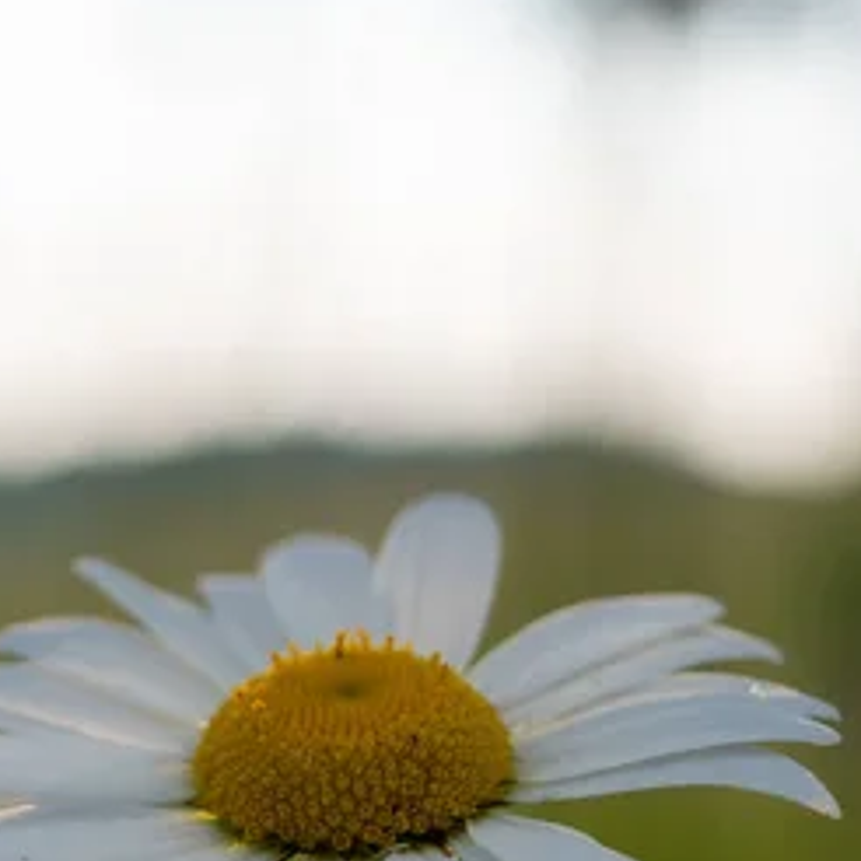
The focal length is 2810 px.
What's the physical length of the flower disc florets seen at (351, 750)?
Answer:
Judging from the image, the flower disc florets seen at (351, 750) are about 16 millimeters long.
How far does the flower disc florets seen at (351, 750) lie from the point of view of this shot?
Answer:
The flower disc florets seen at (351, 750) have a depth from the camera of 138 millimeters.
Could you estimate how far the daisy flower seen at (327, 796) is from the camera?
Answer:
The distance from the camera to the daisy flower seen at (327, 796) comes out to 138 millimeters.
